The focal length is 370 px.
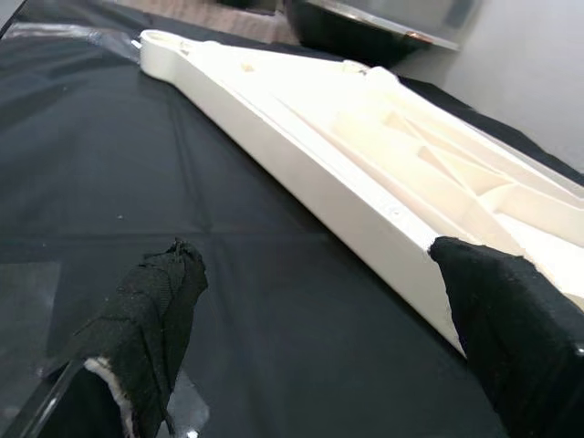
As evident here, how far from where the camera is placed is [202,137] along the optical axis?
0.984ft

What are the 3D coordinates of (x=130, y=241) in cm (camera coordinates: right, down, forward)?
(-8.6, 1.3, 19.2)

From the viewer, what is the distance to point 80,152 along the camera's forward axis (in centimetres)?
23.2

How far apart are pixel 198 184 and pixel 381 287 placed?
13.5 cm

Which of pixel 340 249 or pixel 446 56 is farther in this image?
pixel 446 56

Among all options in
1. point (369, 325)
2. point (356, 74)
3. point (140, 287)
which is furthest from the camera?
point (356, 74)

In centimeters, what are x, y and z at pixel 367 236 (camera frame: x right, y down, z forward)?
(4.4, 1.3, 23.1)

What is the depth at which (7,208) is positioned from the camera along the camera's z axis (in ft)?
0.60

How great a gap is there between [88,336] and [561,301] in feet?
0.27

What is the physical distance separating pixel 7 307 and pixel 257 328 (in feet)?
0.33

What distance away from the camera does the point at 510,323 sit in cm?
7.0

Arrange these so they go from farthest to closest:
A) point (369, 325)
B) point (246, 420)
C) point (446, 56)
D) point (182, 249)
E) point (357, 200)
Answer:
point (446, 56)
point (357, 200)
point (369, 325)
point (246, 420)
point (182, 249)

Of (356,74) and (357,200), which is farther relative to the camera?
(356,74)

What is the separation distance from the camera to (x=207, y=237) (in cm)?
21.0

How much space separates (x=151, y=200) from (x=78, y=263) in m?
0.06

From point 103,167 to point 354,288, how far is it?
170 mm

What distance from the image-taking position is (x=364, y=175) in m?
0.25

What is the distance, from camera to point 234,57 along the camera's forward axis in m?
0.37

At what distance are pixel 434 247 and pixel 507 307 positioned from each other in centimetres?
3.4

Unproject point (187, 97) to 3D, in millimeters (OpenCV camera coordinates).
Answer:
(-105, -115, 355)

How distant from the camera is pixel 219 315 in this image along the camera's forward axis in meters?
0.17

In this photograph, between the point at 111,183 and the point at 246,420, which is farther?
the point at 111,183

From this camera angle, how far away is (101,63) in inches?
13.53
